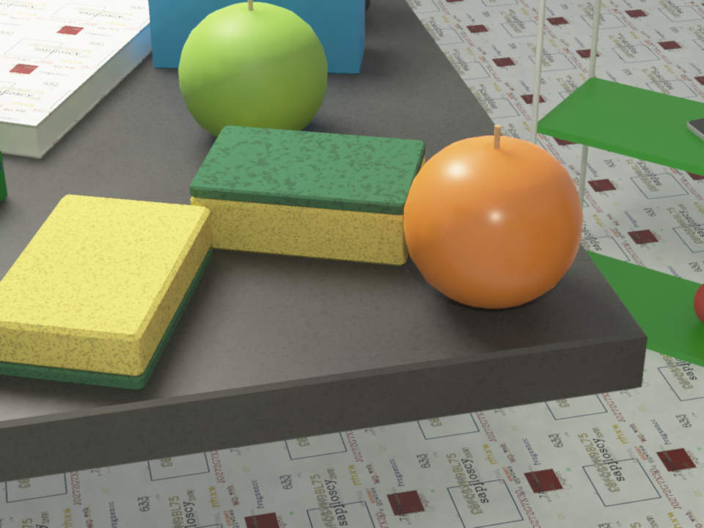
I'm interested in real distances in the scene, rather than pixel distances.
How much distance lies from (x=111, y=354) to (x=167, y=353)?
3.5 cm

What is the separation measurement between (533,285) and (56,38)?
0.368m

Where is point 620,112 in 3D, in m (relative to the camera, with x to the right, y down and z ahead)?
(0.367, -0.207, 2.005)

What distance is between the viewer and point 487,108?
270.2cm

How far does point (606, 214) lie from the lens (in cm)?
236.4

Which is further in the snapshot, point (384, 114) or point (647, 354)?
point (647, 354)

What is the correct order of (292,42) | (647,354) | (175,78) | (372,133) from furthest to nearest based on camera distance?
(647,354) > (175,78) > (372,133) > (292,42)

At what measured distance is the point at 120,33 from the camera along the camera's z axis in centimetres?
84.9

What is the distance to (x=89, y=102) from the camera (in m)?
0.806

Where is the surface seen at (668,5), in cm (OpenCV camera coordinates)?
(67.4, -55.1, 313.2)

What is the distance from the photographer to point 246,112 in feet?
2.389

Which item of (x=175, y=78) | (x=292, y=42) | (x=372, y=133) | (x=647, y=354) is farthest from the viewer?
(x=647, y=354)

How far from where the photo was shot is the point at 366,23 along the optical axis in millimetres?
910

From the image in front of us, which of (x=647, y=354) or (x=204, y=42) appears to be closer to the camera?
(x=204, y=42)

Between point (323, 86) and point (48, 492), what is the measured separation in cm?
115.7

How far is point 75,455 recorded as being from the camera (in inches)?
22.92

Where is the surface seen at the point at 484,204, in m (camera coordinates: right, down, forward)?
(0.053, -0.024, 0.591)

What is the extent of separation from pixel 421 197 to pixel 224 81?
15.9cm

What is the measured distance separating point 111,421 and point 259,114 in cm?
20.9

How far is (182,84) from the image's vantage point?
0.745m

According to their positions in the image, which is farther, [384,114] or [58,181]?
[384,114]

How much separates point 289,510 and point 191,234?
1161mm

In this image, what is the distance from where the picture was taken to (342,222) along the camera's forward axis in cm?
65.5
